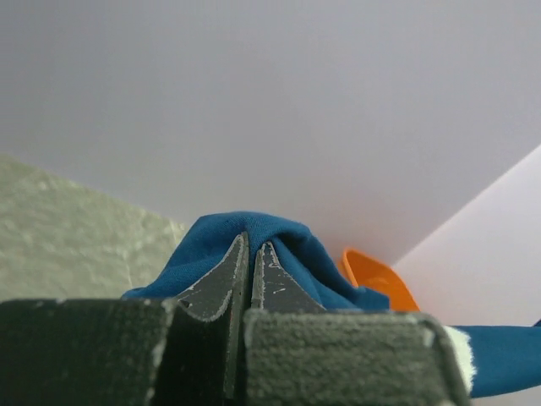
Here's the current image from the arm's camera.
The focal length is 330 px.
Prompt: The point at (x=412, y=211) is how far from the camera in centimeters?
Response: 96.5 centimeters

Prompt: The point at (x=391, y=138) or the point at (x=392, y=255): which one is nearer the camera?
Response: the point at (x=391, y=138)

Prompt: Give me the depth of the point at (x=131, y=201). I need it in centimeters.
Response: 78.4 centimeters

Prompt: I want to know how far the point at (x=40, y=223) is from the camera. I need it in centimeters.
Response: 60.1 centimeters

Prompt: Which object has the greater depth, the point at (x=509, y=183) or the point at (x=413, y=34)?
Response: the point at (x=509, y=183)

Prompt: Not the pixel distance, the real one: how far is the point at (x=413, y=34) from the point at (x=412, y=211) in centimeters?
Response: 49.5 centimeters

